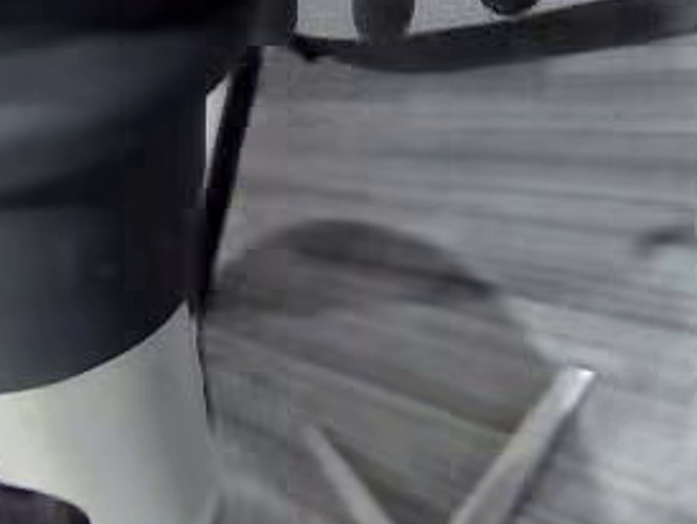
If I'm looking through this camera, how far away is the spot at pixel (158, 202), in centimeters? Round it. Depth: 6 centimeters.
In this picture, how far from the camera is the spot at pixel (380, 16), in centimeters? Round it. Estimated at 19 centimeters.
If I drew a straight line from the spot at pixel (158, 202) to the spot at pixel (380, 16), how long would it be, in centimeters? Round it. They're about 14 centimeters apart.
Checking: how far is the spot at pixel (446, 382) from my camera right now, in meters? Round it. Looks like 0.76 meters.
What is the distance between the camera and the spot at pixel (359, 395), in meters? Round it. The spot at pixel (359, 395) sits about 0.82 meters away.
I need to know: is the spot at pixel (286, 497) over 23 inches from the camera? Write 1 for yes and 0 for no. 1
